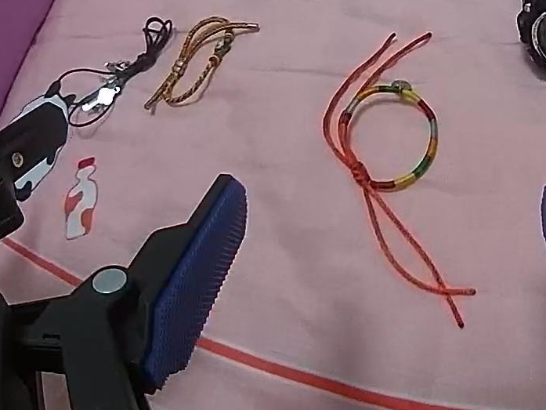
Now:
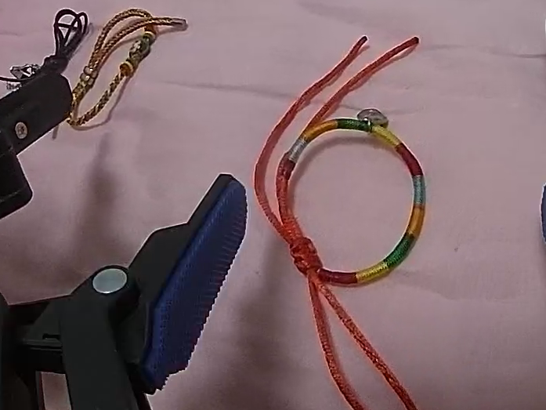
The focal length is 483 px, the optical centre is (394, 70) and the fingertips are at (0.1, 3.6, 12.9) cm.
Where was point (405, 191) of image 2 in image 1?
[424, 129]
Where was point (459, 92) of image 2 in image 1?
[459, 67]
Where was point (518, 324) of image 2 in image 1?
[501, 211]
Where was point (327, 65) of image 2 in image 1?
[368, 53]
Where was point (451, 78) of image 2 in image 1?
[454, 58]
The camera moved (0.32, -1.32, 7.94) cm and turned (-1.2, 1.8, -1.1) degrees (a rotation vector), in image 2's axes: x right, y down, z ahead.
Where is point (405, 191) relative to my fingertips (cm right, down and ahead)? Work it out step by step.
In image 1: (424, 129)
Lens distortion: small
With the camera's turn undone = (424, 129) rotated by (1.2, -1.8, 1.1) degrees = (408, 119)
Shift in y = 119 - 191 = -72 px
Pixels from centre = 119 - 70 = 49 px
Depth = (focal length * move down - pixels from centre * move ahead) / shift = (483 * (-1.32) - 49 * 7.94) / (-72) = (-637.56 - 389.06) / (-72) = -1026.62 / (-72) = 14.3 cm
Right of the camera = (x - centre x) * depth / focal length = (405 - 394) * 14.3 / 483 = 0.3 cm
Down from the camera = (y - centre y) * depth / focal length = (191 - 70) * 14.3 / 483 = 3.6 cm
From the fingertips = (right, down, depth) - fingertips = (0.3, 3.6, 14.3) - (0.1, 3.6, 12.9) = (0.2, 0.0, 1.4) cm
Would the fingertips close on that exact spot? maybe
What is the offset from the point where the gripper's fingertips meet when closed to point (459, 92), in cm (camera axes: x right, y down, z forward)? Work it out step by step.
In image 1: (459, 67)
Lens distortion: small
With the camera's turn undone = (459, 67) rotated by (1.2, -1.8, 1.1) degrees = (444, 58)
Shift in y = 58 - 92 = -34 px
Pixels from centre = 58 - 70 = -12 px
Depth = (focal length * move down - pixels from centre * move ahead) / shift = (483 * (-1.32) - (-12) * 7.94) / (-34) = (-637.56 - (-95.28)) / (-34) = -542.28 / (-34) = 15.9 cm
Right of the camera = (x - centre x) * depth / focal length = (459 - 394) * 15.9 / 483 = 2.1 cm
Down from the camera = (y - centre y) * depth / focal length = (92 - 70) * 15.9 / 483 = 0.7 cm
From the fingertips = (right, down, depth) - fingertips = (2.1, 0.7, 15.9) - (0.1, 3.6, 12.9) = (2.0, -2.9, 3.0) cm
Would the fingertips close on that exact spot? no
